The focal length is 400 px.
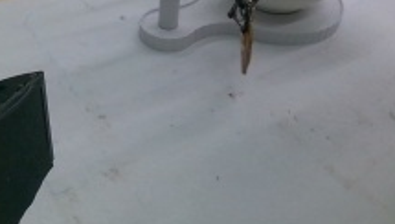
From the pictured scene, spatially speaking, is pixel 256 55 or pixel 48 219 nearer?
pixel 48 219

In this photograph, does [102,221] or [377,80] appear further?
[377,80]

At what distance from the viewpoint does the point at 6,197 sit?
0.234 ft

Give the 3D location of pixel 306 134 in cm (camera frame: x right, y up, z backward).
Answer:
(9.0, -1.8, -33.8)

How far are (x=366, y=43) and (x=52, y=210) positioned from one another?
14.25 inches

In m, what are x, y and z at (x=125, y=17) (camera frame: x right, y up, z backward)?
(-0.079, 0.105, -0.428)

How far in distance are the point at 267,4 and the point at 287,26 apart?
0.107ft

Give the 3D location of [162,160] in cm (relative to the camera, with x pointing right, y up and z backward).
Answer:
(-2.6, -3.6, -30.5)

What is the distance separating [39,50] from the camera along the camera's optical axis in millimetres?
375

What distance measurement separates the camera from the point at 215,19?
417 mm

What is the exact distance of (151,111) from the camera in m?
0.337

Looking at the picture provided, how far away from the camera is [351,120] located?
355 mm

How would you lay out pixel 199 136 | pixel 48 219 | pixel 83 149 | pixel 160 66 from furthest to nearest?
pixel 160 66 → pixel 199 136 → pixel 83 149 → pixel 48 219

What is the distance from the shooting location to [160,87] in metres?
0.358

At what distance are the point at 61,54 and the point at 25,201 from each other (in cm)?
32.1

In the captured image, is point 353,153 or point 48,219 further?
point 353,153

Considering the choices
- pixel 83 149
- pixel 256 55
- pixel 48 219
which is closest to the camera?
pixel 48 219

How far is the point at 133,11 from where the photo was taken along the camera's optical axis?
437 mm

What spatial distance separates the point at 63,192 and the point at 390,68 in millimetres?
336

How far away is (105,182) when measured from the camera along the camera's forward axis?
0.940 feet

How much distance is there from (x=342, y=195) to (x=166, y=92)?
0.164m

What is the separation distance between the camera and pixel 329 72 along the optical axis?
39.9 cm

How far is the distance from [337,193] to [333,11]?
23.9cm
